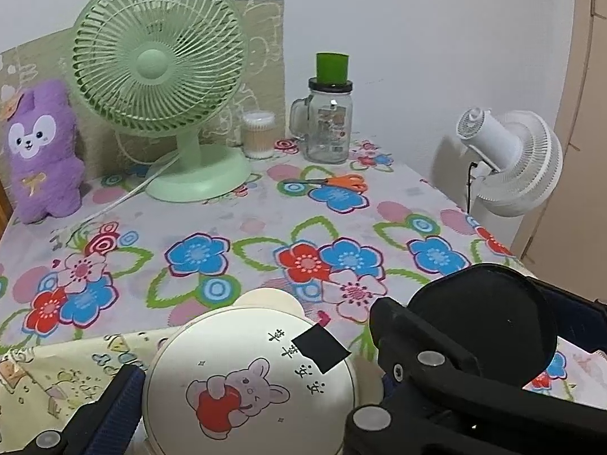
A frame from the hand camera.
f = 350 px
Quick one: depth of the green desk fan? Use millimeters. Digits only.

305

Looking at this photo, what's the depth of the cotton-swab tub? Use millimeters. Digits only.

559

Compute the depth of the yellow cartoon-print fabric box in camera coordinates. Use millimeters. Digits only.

210

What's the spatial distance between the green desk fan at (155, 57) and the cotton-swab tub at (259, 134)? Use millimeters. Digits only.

277

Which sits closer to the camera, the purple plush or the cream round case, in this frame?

cream round case

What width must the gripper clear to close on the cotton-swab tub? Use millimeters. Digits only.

64

